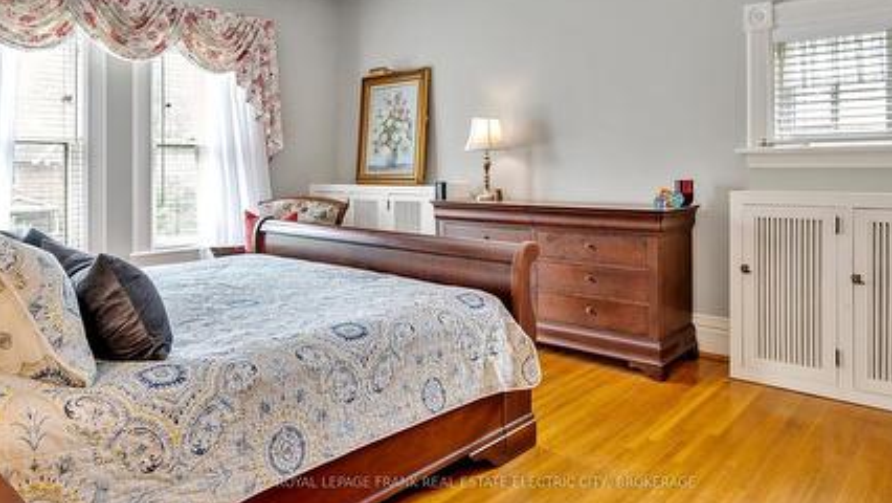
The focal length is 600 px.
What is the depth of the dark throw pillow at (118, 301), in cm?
155.9
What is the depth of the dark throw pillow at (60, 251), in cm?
184.6
